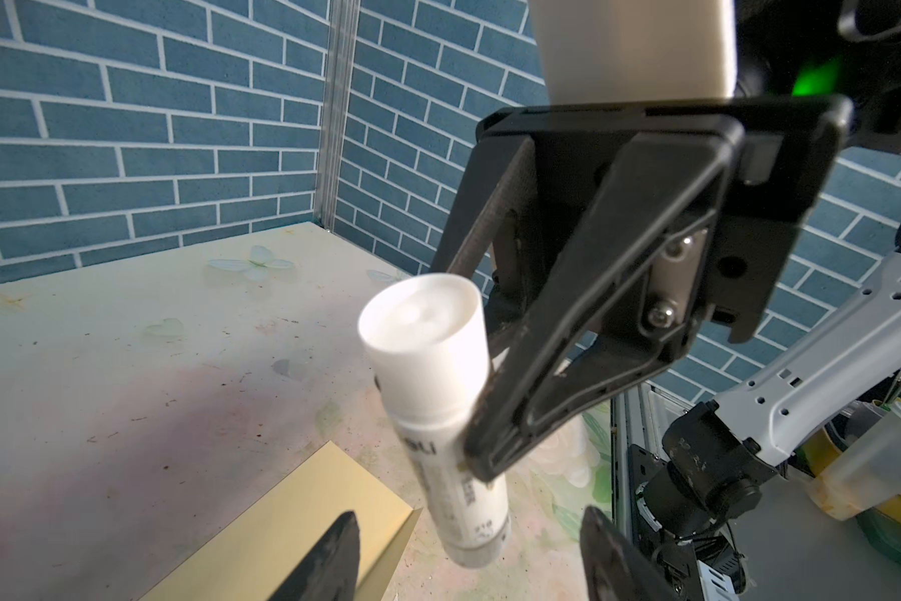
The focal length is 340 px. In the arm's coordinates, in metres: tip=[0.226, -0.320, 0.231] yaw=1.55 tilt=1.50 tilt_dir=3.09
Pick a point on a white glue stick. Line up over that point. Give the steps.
White glue stick: at (432, 374)
Where the gripper would land: (464, 524)
Gap right in the picture ≈ -0.024 m
Gap up in the picture ≈ -0.007 m (measured parallel to the ground, though from here the point appears above the landing spot)
Picture right, in the arm's axes = (cos(yaw), sin(yaw)) = (cos(1.55), sin(1.55)) = (0.021, 1.000)
Picture up, in the arm's axes = (-sin(yaw), cos(yaw)) = (-1.000, 0.021)
Move = gap right · picture right + gap up · picture up = -0.024 · (0.021, 1.000) + (-0.007) · (-1.000, 0.021) = (0.006, -0.024) m
New position = tip + move = (0.226, -0.320) + (0.006, -0.024) = (0.232, -0.344) m
Length of the move = √(0.006² + (-0.024)²) = 0.025 m
Lined up to begin with (within 0.02 m)? 0.025 ≥ 0.02, so no
